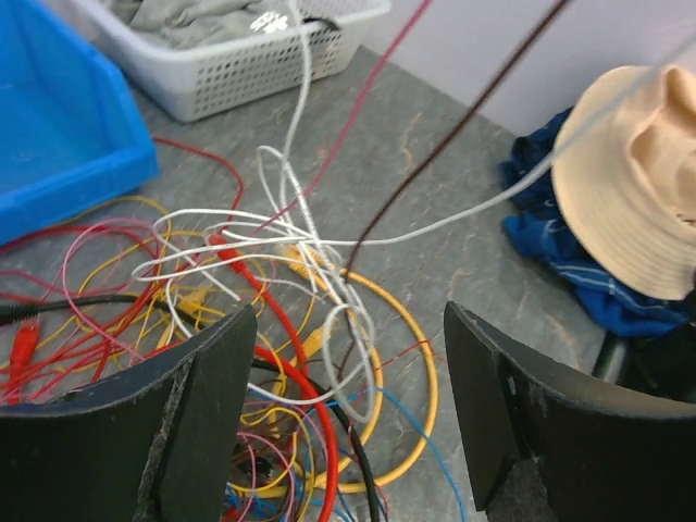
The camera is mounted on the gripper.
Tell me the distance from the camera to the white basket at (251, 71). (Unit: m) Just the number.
0.48
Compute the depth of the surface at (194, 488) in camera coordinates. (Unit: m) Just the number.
0.09
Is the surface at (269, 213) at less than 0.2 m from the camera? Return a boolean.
false
